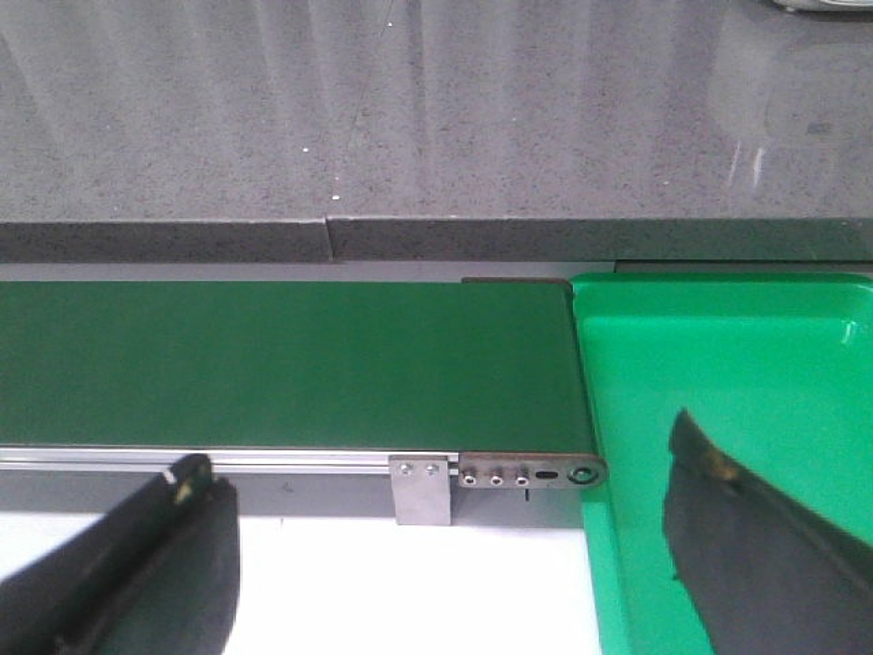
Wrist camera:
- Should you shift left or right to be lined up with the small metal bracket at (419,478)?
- My answer: left.
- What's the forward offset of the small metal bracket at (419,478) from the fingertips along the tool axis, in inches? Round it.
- 9 inches in the pointing direction.
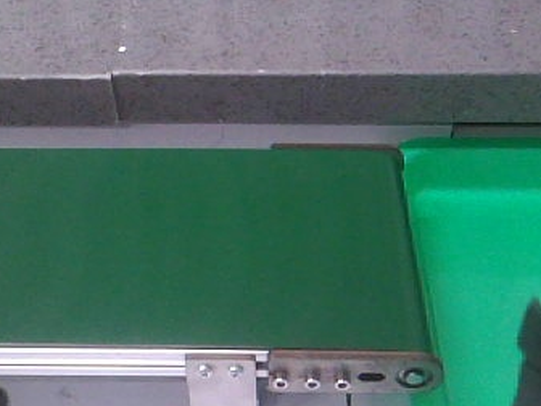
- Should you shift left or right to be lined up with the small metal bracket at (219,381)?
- My answer: left.
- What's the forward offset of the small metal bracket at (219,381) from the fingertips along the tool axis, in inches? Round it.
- 9 inches in the pointing direction.
